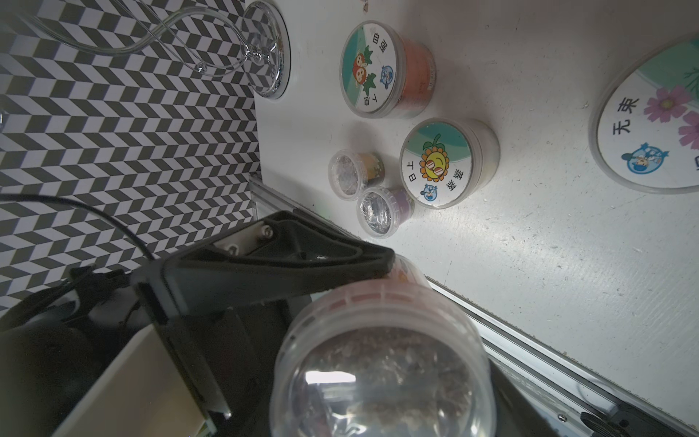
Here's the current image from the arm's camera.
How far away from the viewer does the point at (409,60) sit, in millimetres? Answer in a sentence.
Seen from the camera, the point at (409,60) lies at a depth of 246 mm.
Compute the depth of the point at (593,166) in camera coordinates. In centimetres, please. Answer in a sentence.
Relative to the camera, the point at (593,166) sits at a depth of 23.0 cm.
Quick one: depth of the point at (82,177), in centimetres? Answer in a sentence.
In this image, the depth of the point at (82,177) is roughly 41.8 cm.
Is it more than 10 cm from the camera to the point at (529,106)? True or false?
True
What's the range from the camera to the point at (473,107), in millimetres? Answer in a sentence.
Relative to the camera, the point at (473,107) sits at a depth of 277 mm.
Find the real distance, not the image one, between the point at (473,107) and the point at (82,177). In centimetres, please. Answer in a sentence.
As the crow flies, the point at (473,107) to the point at (82,177) is 62.7 cm.
